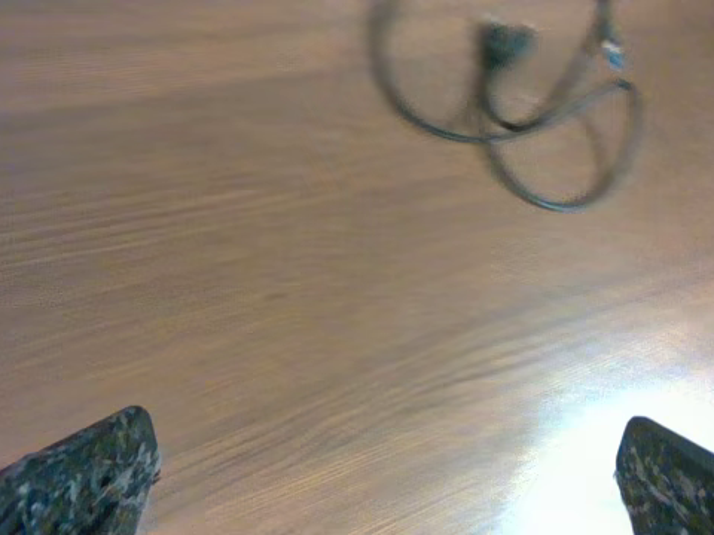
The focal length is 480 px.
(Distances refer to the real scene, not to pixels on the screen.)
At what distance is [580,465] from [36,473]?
0.394 m

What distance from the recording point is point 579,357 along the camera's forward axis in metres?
0.384

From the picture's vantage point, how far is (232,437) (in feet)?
1.060

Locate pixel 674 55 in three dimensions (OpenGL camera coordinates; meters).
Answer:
(0.325, 0.217, -0.465)

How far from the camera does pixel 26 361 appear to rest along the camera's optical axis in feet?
1.011

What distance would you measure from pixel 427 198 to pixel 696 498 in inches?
12.78

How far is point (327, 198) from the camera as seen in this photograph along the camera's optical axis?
0.365 meters

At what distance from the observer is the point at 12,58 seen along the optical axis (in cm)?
33.8

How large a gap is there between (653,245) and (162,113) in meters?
0.422

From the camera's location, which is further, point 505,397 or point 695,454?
point 505,397

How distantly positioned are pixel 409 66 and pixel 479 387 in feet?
0.874

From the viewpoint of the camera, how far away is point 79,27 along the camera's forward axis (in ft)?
1.149

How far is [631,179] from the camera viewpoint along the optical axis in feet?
1.400

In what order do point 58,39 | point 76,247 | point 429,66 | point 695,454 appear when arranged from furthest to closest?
point 429,66
point 58,39
point 76,247
point 695,454

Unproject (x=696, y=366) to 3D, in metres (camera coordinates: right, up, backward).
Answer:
(0.305, -0.089, -0.407)

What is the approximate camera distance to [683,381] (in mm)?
401

